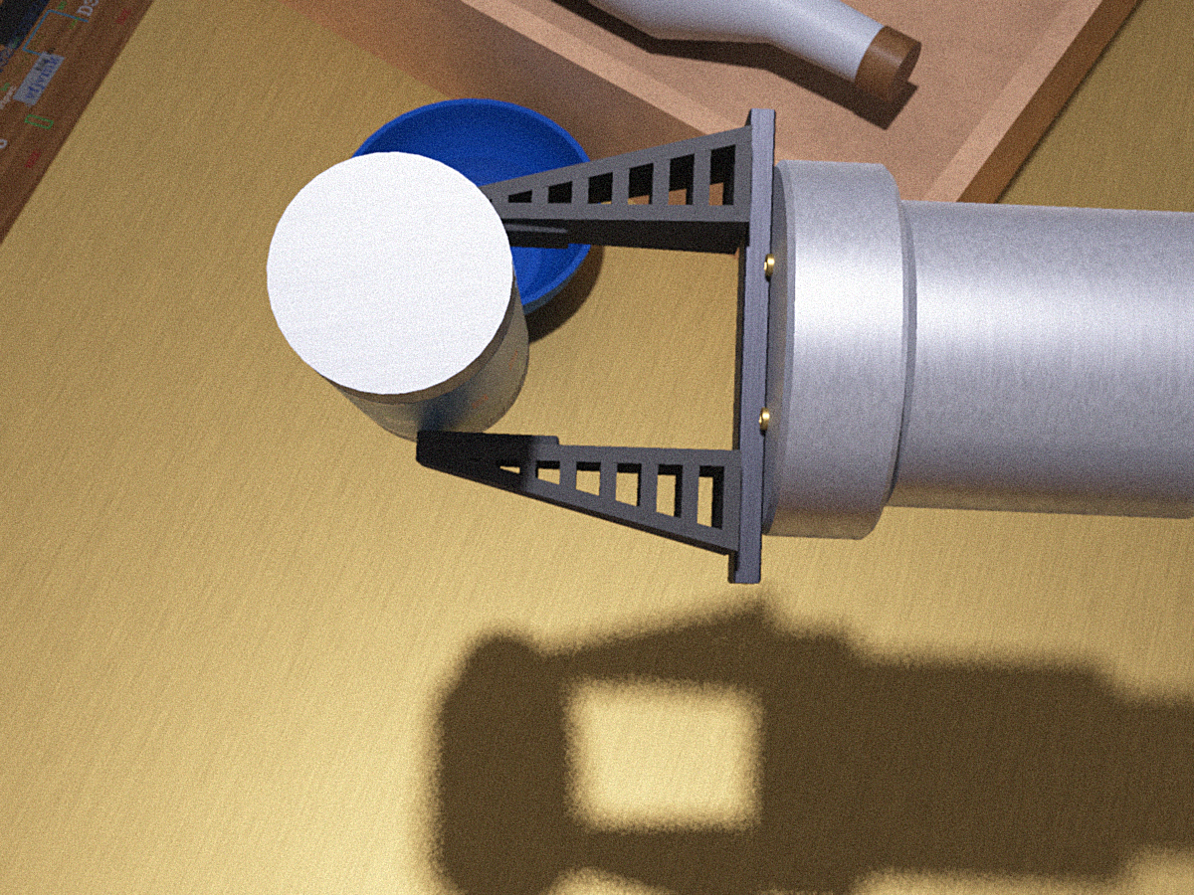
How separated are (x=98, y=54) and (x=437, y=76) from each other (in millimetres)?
1067

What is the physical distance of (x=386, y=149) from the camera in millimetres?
732

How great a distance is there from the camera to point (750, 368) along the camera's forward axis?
36.0cm

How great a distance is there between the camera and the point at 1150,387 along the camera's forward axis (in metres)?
0.34

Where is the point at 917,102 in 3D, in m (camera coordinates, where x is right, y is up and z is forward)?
(0.153, 0.165, 0.785)

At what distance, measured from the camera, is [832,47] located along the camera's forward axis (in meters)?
0.74

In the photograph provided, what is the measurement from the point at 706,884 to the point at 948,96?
1.292 feet

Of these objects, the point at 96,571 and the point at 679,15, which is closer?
the point at 96,571

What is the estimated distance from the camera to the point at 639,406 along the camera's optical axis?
712 millimetres

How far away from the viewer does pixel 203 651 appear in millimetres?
660

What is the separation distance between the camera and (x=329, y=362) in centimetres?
29.8

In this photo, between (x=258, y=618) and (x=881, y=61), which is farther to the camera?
(x=881, y=61)

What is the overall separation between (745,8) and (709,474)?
0.43m

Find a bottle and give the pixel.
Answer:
(402, 293)

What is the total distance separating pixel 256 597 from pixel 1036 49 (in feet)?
1.32

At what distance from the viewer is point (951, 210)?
0.35m

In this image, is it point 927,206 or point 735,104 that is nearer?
point 927,206

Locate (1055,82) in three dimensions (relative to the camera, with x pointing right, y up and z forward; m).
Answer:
(0.203, 0.162, 0.728)
